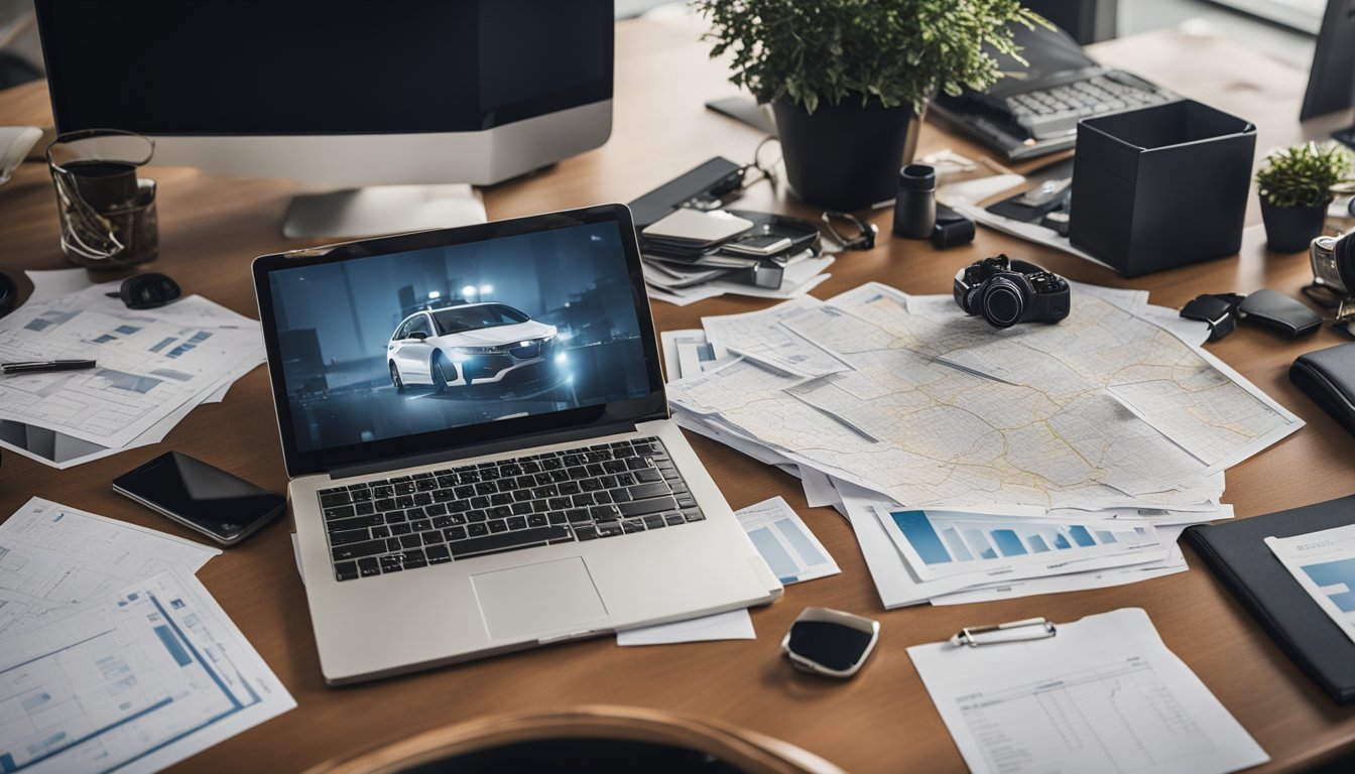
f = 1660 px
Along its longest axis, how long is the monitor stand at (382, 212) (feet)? 0.7
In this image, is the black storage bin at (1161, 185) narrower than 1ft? Yes.
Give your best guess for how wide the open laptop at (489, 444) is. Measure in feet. 1.2
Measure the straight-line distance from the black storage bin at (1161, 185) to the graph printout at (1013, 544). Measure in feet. 1.6
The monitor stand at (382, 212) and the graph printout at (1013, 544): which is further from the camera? monitor stand
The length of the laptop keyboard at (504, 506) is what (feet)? 0.9
